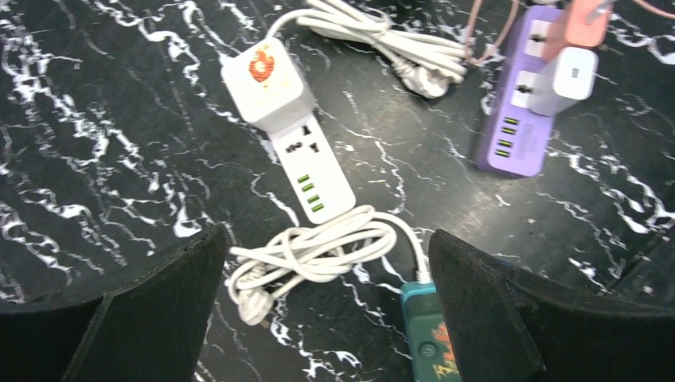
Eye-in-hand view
> Does the plug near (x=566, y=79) stay within the width that fits between gripper fingers opened to 83 millimeters?
Yes.
> Picture-wise, does getting the plug to the white power strip near (x=308, y=159) require moving it down or up?
Down.
> Which way sideways should the purple power strip near (x=514, y=142) move so that it sits halfway across the photo horizontally?
Left.
> Which way across the photo must the white power strip near (x=308, y=159) be dragged so that it reaches the plug? Answer right or left.
Right.
> To get to the purple power strip near (x=514, y=142), what vertical direction in the photo does the plug need to move in?
Down.
